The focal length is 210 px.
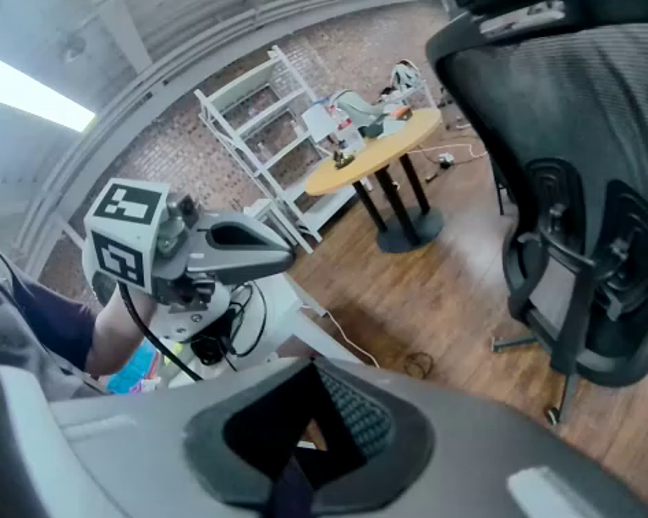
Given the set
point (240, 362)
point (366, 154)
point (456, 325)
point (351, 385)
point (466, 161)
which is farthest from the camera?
point (466, 161)

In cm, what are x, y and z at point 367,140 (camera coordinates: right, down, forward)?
(31.6, -84.8, 135.4)

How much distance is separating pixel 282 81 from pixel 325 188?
2.393m

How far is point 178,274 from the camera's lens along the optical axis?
16.2 centimetres

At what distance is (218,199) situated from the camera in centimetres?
256.2

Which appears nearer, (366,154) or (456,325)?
(456,325)

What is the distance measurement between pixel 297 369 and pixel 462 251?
1424 mm

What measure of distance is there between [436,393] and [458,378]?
1002 millimetres

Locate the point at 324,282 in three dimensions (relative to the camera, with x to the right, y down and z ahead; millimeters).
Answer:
(0, 212, 1808)

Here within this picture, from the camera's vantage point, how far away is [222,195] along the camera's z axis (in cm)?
256.9

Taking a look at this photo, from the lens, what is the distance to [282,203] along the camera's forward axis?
2.524m

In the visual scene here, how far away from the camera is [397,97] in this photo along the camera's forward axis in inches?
91.43

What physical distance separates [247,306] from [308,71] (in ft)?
11.990

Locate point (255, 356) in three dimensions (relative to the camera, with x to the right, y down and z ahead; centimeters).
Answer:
(-17.0, 24.5, 47.1)

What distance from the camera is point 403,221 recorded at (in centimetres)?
134.9

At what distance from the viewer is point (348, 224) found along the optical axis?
229.1cm

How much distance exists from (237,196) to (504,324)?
9.846 feet

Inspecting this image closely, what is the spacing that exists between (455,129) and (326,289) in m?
2.864

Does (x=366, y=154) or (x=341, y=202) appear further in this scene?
(x=341, y=202)

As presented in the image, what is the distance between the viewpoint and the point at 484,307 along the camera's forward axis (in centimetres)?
88.9

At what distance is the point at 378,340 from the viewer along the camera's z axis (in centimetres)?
112.8

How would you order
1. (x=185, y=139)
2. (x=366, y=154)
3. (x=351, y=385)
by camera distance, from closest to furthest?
(x=351, y=385)
(x=366, y=154)
(x=185, y=139)

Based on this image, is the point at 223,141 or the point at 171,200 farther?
the point at 223,141
